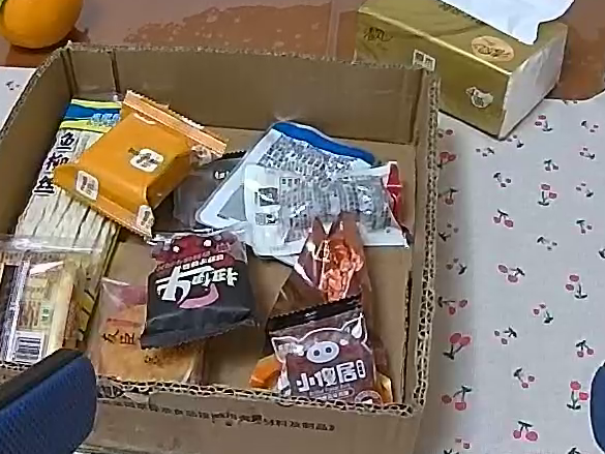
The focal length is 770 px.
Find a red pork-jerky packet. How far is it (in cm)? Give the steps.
Position in the image: (323, 349)
Edge pixels: (280, 371), (371, 349)
Size in the image = √((371 - 280)² + (371 - 349)²) = 94 px
Physical size ≈ 4.6 cm
Distance = focal length · physical size / size in the image = 770 · 4.6 / 94 = 37.7 cm
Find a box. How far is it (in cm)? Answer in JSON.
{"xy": [225, 423], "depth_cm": 32.1}
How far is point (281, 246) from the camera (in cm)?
43.1
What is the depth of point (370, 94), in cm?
50.1
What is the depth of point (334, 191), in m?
0.447
